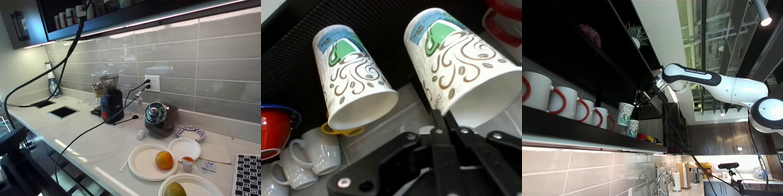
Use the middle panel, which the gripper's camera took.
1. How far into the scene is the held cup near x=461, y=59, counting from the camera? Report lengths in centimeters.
The depth is 15 centimeters.
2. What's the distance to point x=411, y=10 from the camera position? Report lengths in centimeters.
Looks like 28 centimeters.
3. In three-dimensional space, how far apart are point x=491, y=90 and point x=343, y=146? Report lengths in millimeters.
446 millimeters or so.
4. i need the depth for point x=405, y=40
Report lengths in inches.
Roughly 9 inches.
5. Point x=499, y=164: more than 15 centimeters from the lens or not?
Nope
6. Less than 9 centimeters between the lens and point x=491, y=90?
Nope
